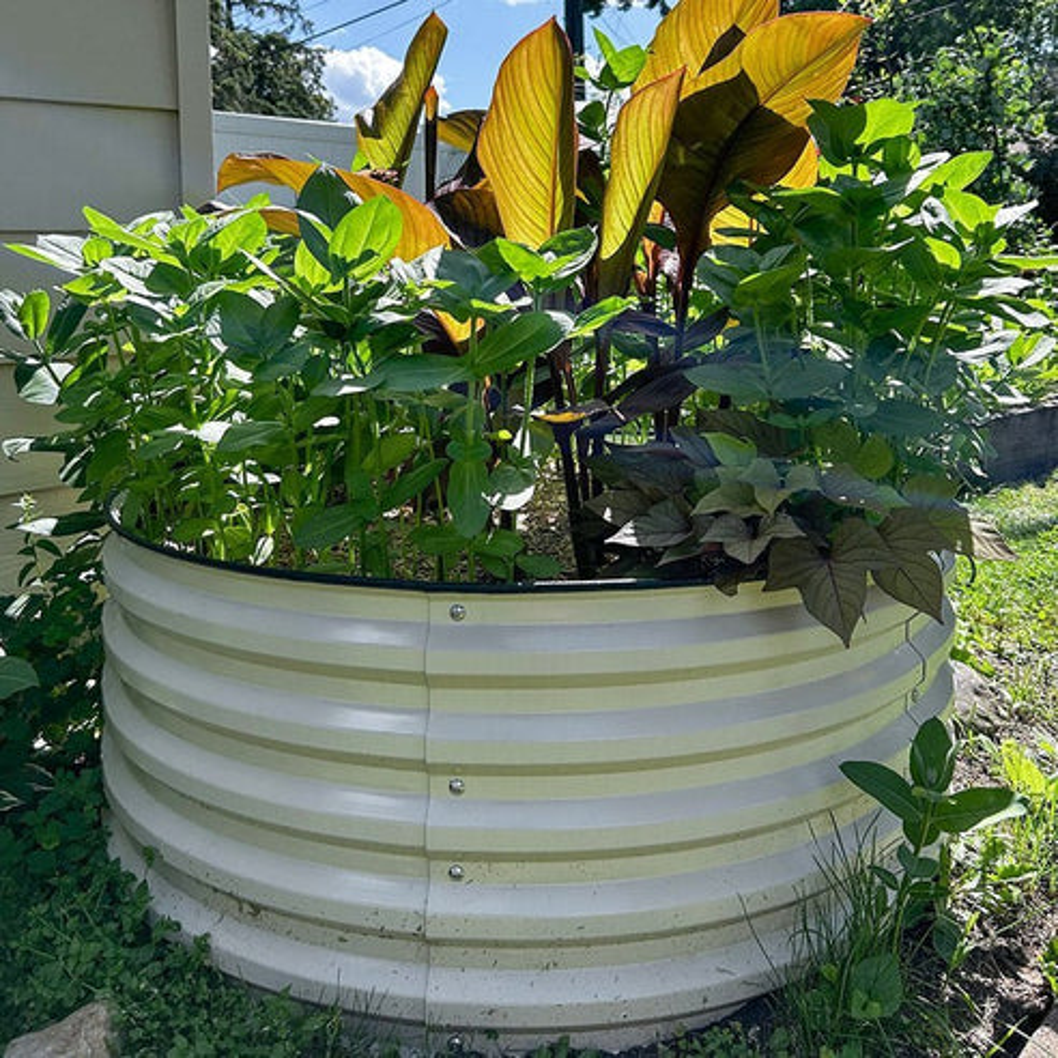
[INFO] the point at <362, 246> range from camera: 1.99 m.
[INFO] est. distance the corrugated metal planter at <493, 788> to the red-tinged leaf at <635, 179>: 0.81 m.
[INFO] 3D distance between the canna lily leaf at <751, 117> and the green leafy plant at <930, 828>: 0.97 m.
